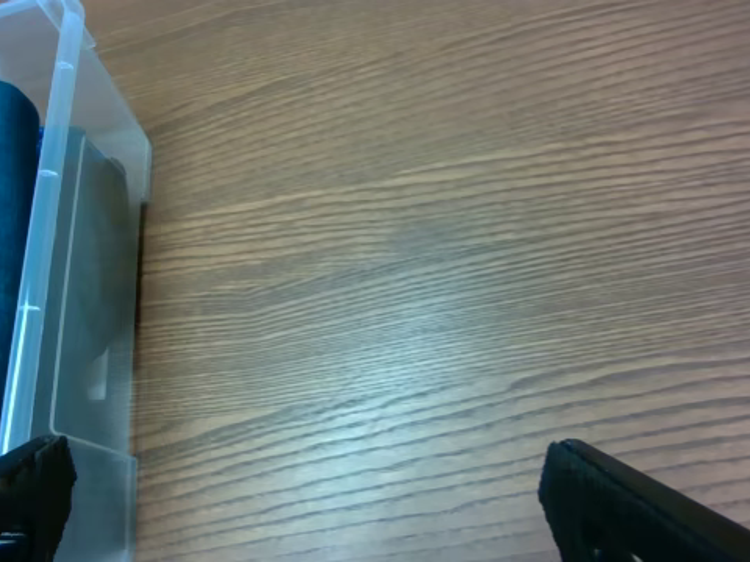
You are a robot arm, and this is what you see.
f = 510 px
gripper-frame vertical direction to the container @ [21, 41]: up
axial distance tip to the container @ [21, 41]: 33.4 centimeters
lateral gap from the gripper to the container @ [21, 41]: 21.2 centimeters left
